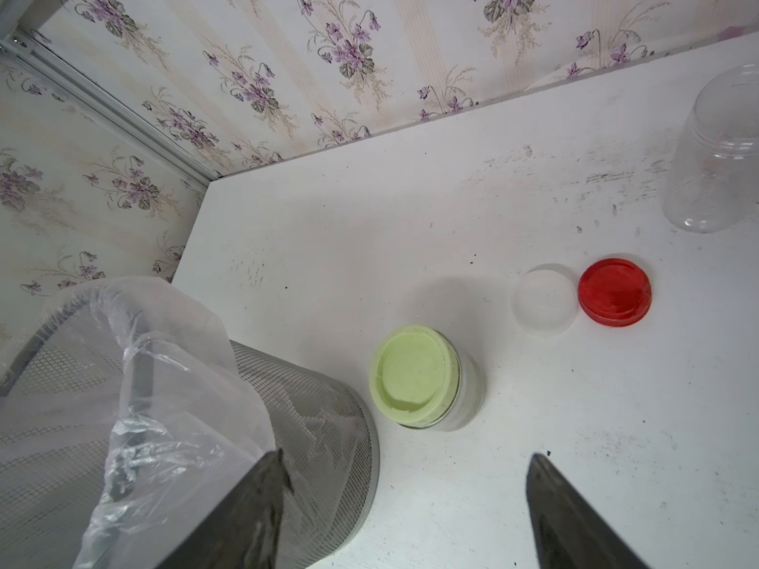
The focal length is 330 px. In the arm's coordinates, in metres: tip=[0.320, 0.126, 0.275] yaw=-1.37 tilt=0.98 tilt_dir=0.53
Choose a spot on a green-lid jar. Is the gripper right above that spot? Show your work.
Green-lid jar: pixel (424, 376)
Where the gripper would land: (527, 459)
Error right in the image ≈ -0.060 m
Error up in the image ≈ 0.059 m
Image right, in the arm's axes = (cos(yaw), sin(yaw)) = (cos(-1.37), sin(-1.37)) = (0.199, -0.980)
Image up, in the arm's axes = (-sin(yaw), cos(yaw)) = (0.980, 0.199)
Move = error right · image right + error up · image up = -0.060 · (0.199, -0.980) + 0.059 · (0.980, 0.199) = (0.046, 0.071) m
Goal = tip + move = (0.320, 0.126) + (0.046, 0.071) = (0.366, 0.197) m
Length of the move = √(0.046² + 0.071²) = 0.085 m
Lined up (within 0.02 m)? 0.085 ≥ 0.02, so no
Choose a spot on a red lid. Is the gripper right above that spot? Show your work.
Red lid: pixel (615, 292)
Where the gripper would land: (527, 459)
Error right in the image ≈ 0.105 m
Error up in the image ≈ 0.139 m
Image right, in the arm's axes = (cos(yaw), sin(yaw)) = (cos(-1.37), sin(-1.37)) = (0.199, -0.980)
Image up, in the arm's axes = (-sin(yaw), cos(yaw)) = (0.980, 0.199)
Move = error right · image right + error up · image up = 0.105 · (0.199, -0.980) + 0.139 · (0.980, 0.199) = (0.157, -0.075) m
Goal = tip + move = (0.320, 0.126) + (0.157, -0.075) = (0.477, 0.051) m
Length of the move = √(0.157² + (-0.075)²) = 0.174 m
Lined up (within 0.02 m)? 0.174 ≥ 0.02, so no
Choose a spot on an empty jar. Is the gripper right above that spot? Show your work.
Empty jar: pixel (734, 147)
Where the gripper would land: (527, 459)
Error right in the image ≈ 0.182 m
Error up in the image ≈ 0.189 m
Image right, in the arm's axes = (cos(yaw), sin(yaw)) = (cos(-1.37), sin(-1.37)) = (0.199, -0.980)
Image up, in the arm's axes = (-sin(yaw), cos(yaw)) = (0.980, 0.199)
Move = error right · image right + error up · image up = 0.182 · (0.199, -0.980) + 0.189 · (0.980, 0.199) = (0.221, -0.141) m
Goal = tip + move = (0.320, 0.126) + (0.221, -0.141) = (0.541, -0.015) m
Length of the move = √(0.221² + (-0.141)²) = 0.262 m
Lined up (within 0.02 m)? 0.262 ≥ 0.02, so no
